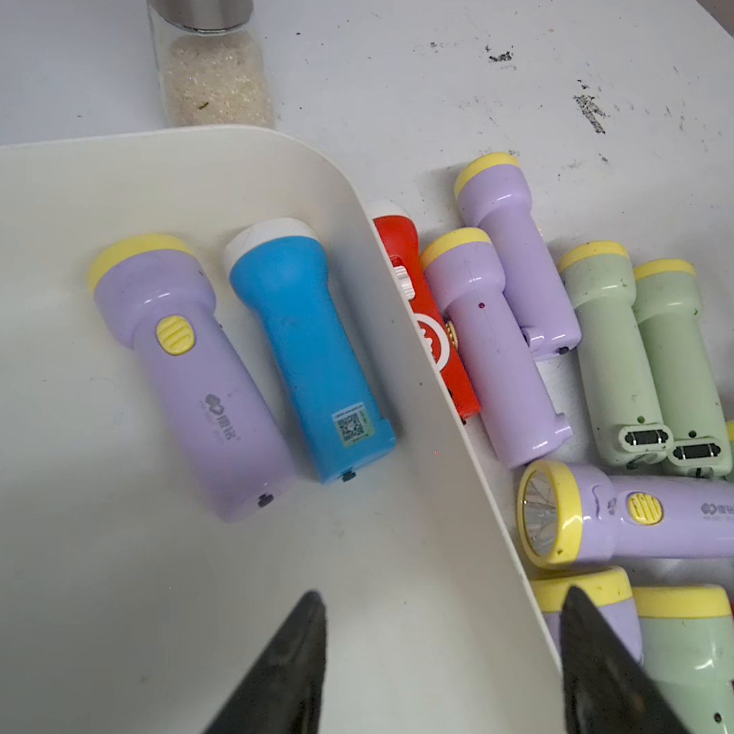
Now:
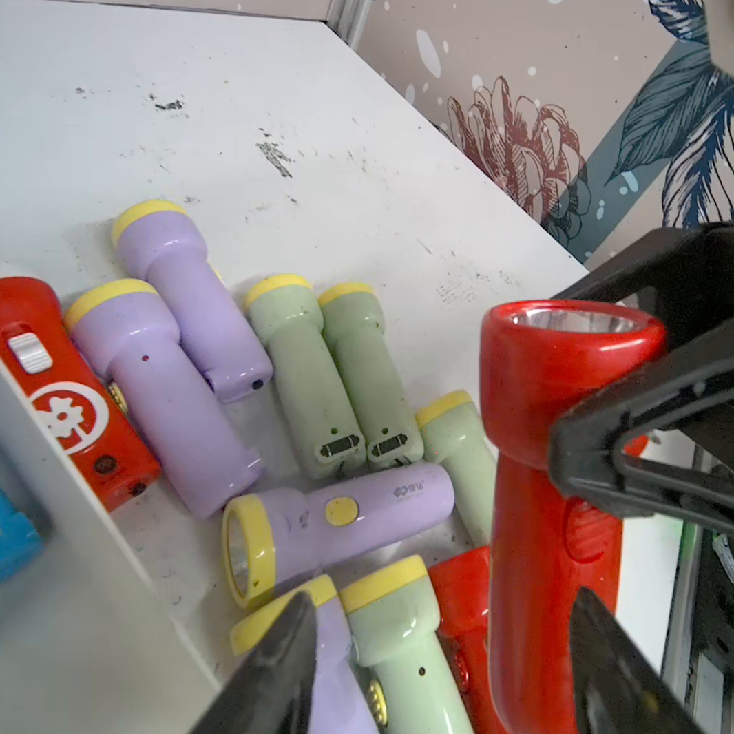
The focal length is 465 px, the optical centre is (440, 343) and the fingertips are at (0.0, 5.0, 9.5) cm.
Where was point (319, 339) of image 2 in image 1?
[632, 316]
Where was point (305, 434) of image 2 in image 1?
[608, 413]
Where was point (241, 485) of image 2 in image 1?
[548, 447]
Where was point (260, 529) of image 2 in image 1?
[571, 500]
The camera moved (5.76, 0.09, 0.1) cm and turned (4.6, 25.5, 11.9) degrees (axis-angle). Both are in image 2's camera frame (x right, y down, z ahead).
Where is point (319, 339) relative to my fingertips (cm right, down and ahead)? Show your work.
In image 1: (632, 316)
Lens distortion: small
Corrected for the turn = (632, 316) rotated by (-4.6, -25.5, -11.9) degrees = (411, 339)
Shift in x = 411 - 319 = 92 px
Pixels from centre = 411 - 440 = -29 px
Depth = (focal length * move right - pixels from centre * move ahead) / shift = (465 * 5.76 - (-29) * 0.1) / 92 = (2678.4 - (-2.9)) / 92 = 2681.3 / 92 = 29.1 cm
Right of the camera = (x - centre x) * depth / focal length = (319 - 440) * 29.1 / 465 = -7.6 cm
Down from the camera = (y - centre y) * depth / focal length = (339 - 343) * 29.1 / 465 = -0.3 cm
From the fingertips = (right, down, depth) - fingertips = (-7.6, -0.3, 29.1) - (0.0, 5.0, 9.5) = (-7.6, -5.3, 19.6) cm
Between the fingers? no
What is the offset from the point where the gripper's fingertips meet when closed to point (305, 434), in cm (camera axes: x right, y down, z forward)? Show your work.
In image 1: (608, 413)
Lens distortion: small
Corrected for the turn = (608, 413) rotated by (-4.6, -25.5, -11.9) degrees = (410, 433)
Shift in x = 410 - 305 = 105 px
Pixels from centre = 410 - 440 = -30 px
Depth = (focal length * move right - pixels from centre * move ahead) / shift = (465 * 5.76 - (-30) * 0.1) / 105 = (2678.4 - (-3)) / 105 = 2681.4 / 105 = 25.5 cm
Right of the camera: about -7.4 cm
Down from the camera: about 4.7 cm
From the fingertips = (right, down, depth) - fingertips = (-7.4, 4.7, 25.5) - (0.0, 5.0, 9.5) = (-7.4, -0.3, 16.0) cm
Between the fingers? no
